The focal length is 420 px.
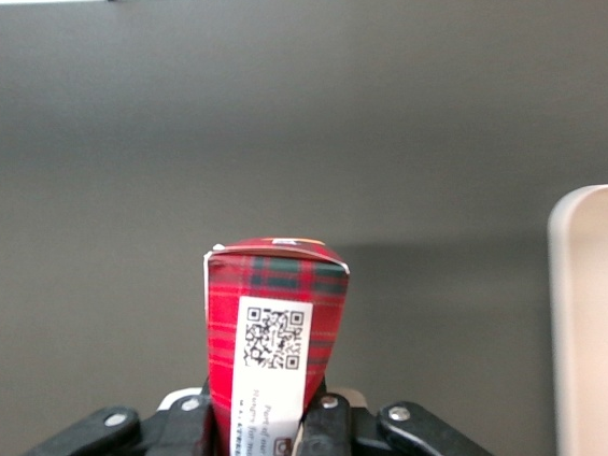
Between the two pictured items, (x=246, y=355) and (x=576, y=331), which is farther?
(x=576, y=331)

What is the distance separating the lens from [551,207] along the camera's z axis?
13.34 inches

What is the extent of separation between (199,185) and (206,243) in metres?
0.048

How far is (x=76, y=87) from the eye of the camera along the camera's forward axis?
34.2cm

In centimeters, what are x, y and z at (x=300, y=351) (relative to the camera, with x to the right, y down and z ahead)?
(-0.1, 3.3, 11.0)

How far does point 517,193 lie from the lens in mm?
339

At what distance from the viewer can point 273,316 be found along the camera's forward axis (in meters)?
0.110

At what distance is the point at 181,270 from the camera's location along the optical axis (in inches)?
13.64

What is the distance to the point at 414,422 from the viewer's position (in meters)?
0.103

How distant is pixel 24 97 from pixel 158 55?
0.119m

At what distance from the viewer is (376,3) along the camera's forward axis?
33.6 cm

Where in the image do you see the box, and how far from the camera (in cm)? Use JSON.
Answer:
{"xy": [272, 343], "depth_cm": 11.0}

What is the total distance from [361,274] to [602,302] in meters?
0.196

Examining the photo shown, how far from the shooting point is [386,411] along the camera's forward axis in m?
0.109

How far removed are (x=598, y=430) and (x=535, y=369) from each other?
71mm

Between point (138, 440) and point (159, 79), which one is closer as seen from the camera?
point (138, 440)

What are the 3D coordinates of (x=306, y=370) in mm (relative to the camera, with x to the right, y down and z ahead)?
(1, 38, 111)
